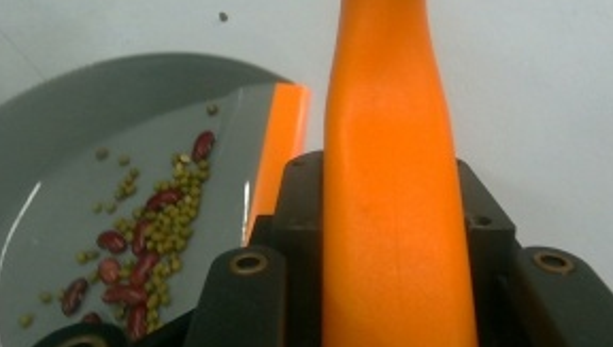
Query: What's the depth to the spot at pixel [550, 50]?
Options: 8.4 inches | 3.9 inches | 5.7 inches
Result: 8.4 inches
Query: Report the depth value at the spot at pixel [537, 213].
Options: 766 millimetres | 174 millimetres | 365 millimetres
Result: 174 millimetres
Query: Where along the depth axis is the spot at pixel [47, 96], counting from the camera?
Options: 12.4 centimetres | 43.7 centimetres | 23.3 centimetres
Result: 23.3 centimetres
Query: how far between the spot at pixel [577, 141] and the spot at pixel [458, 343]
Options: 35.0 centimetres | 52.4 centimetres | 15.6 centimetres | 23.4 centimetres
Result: 15.6 centimetres
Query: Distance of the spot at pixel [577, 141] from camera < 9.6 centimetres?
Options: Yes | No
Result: No
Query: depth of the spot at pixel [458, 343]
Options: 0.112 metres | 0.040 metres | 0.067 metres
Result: 0.067 metres
